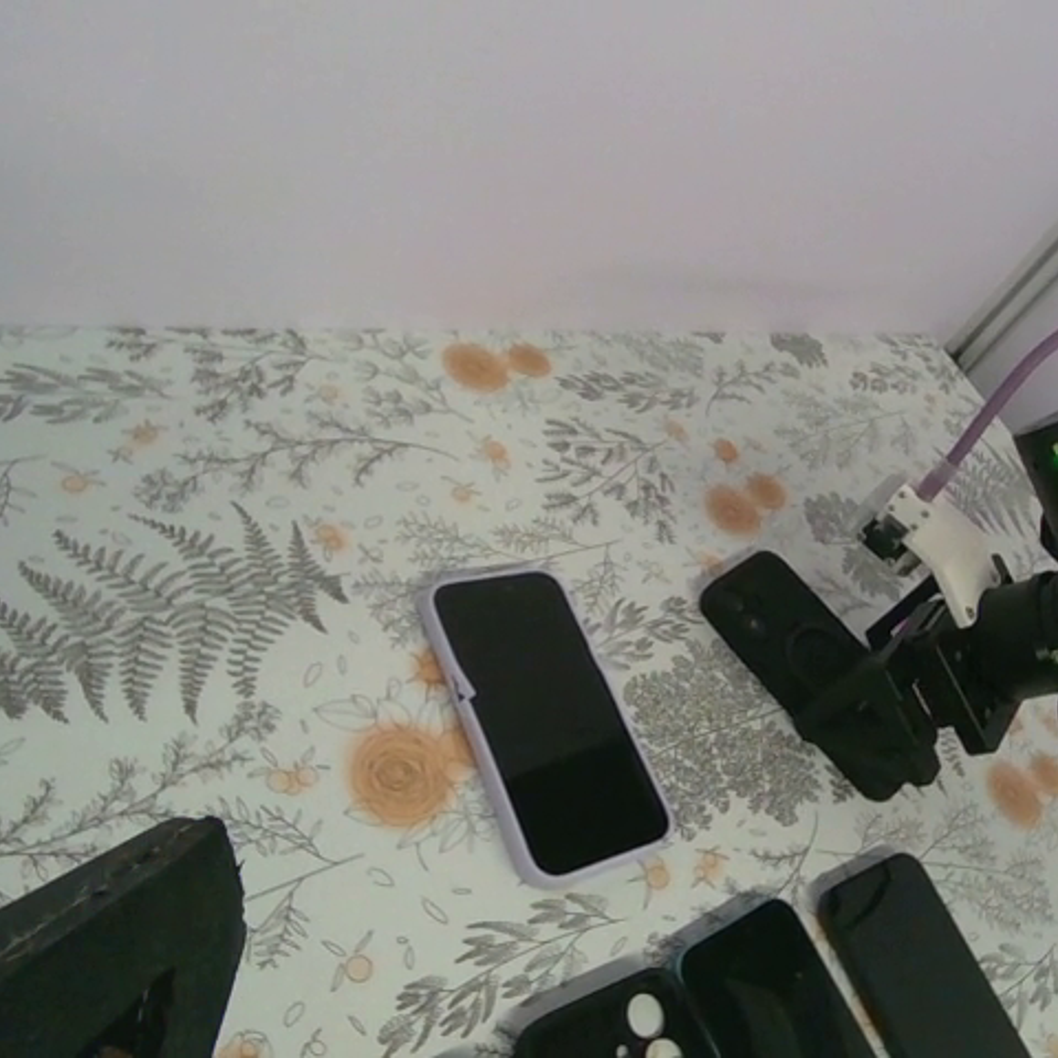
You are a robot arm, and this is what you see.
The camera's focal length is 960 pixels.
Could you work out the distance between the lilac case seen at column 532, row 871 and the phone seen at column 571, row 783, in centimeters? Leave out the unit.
4.3
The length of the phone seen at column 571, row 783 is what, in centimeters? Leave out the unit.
14.8
